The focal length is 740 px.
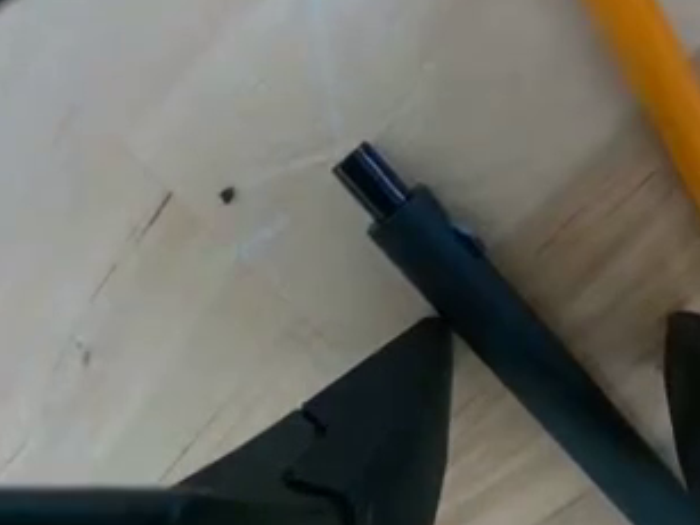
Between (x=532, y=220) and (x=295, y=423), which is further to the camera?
(x=532, y=220)

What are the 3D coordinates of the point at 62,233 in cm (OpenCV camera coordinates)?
(-3.8, -0.4, 11.0)

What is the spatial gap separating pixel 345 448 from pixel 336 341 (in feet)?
0.131

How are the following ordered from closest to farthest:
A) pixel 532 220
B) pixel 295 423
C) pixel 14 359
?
1. pixel 295 423
2. pixel 532 220
3. pixel 14 359

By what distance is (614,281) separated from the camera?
0.096 meters

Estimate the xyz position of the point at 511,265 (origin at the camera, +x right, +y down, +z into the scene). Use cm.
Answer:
(2.2, 0.1, 9.9)

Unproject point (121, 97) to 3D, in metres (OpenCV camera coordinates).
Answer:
(-0.028, -0.021, 0.101)

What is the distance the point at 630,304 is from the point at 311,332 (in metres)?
0.045

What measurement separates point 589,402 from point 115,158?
2.82 inches

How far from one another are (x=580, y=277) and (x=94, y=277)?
0.068 meters

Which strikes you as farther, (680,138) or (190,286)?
(190,286)

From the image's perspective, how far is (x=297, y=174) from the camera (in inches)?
3.94

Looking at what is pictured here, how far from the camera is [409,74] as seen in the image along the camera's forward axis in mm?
92

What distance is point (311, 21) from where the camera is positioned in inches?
3.62

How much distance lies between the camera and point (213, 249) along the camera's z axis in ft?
0.350

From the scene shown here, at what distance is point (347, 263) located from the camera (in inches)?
4.07

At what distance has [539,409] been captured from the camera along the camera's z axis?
0.101 meters

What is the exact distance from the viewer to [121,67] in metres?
0.099

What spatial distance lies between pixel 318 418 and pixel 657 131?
0.054 metres

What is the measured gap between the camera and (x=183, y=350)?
11.4 cm

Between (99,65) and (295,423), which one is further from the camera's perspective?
(99,65)

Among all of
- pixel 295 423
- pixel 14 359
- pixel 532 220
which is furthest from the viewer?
pixel 14 359

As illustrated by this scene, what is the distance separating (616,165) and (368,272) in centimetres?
3.7
